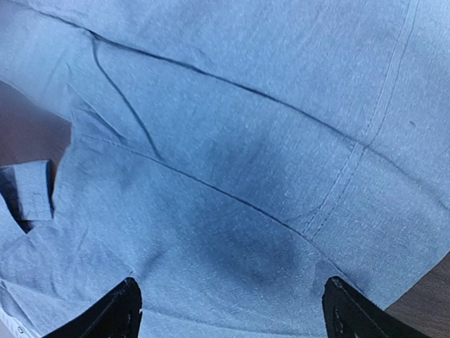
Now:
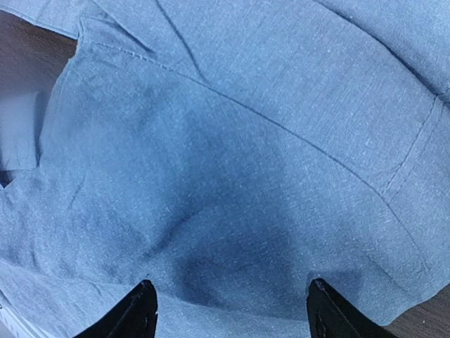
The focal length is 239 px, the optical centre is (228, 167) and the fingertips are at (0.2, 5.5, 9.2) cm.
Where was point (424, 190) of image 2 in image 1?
[348, 225]
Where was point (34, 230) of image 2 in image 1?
[52, 266]
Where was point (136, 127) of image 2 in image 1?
[120, 191]
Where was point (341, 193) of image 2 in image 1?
[265, 234]
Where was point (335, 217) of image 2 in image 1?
[263, 252]
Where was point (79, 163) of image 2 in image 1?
[83, 217]
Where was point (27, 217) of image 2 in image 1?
[46, 257]
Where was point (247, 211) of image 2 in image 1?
[200, 250]
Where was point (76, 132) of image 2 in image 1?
[79, 194]
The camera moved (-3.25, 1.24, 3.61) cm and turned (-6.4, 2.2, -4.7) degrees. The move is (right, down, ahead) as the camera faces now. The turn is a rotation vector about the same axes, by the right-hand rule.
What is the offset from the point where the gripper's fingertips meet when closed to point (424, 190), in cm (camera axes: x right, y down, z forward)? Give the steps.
Match in image 1: (348, 225)
Lens distortion: too large to triangulate
Depth ≈ 8.2 cm
Right of the camera ≈ 8.8 cm
Down from the camera ≈ 1.0 cm
From the fingertips = (right, down, depth) - fingertips = (8.8, 1.0, 8.2) - (0.2, 5.5, 9.2) = (8.6, -4.5, -1.0) cm
Is that point where the fingertips would close? no
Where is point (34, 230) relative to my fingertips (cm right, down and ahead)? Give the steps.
Match in image 1: (52, 266)
Lens distortion: too large to triangulate
Depth ≈ 10.4 cm
Right of the camera ≈ -11.4 cm
Down from the camera ≈ 3.7 cm
From the fingertips = (right, down, depth) - fingertips = (-11.4, 3.7, 10.4) - (0.2, 5.5, 9.2) = (-11.6, -1.8, 1.2) cm
Is that point where the fingertips would close? no
